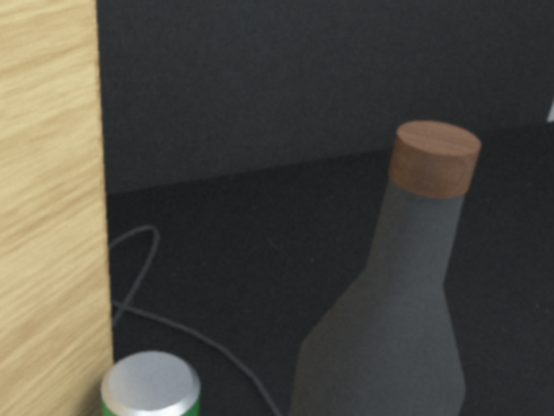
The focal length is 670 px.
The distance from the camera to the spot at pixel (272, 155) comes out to 104 cm.
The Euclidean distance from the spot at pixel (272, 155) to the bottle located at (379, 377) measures 79 cm.
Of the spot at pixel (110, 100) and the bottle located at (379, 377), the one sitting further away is the spot at pixel (110, 100).
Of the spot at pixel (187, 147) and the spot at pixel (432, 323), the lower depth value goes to the spot at pixel (432, 323).
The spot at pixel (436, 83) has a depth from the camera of 114 cm.
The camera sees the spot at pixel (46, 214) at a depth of 30 cm.
